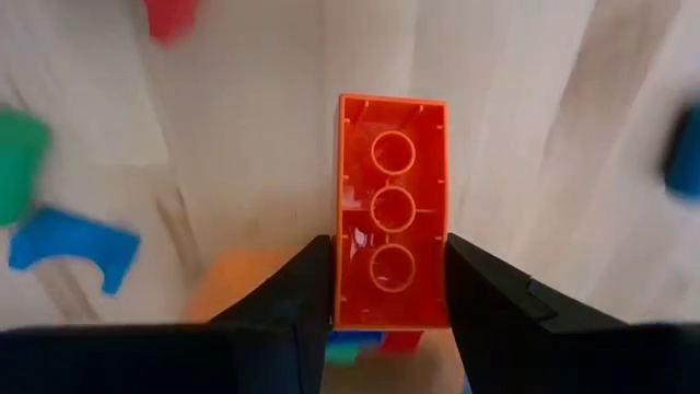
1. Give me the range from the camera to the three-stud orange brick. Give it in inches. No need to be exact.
~4 in
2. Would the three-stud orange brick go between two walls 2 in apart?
Yes
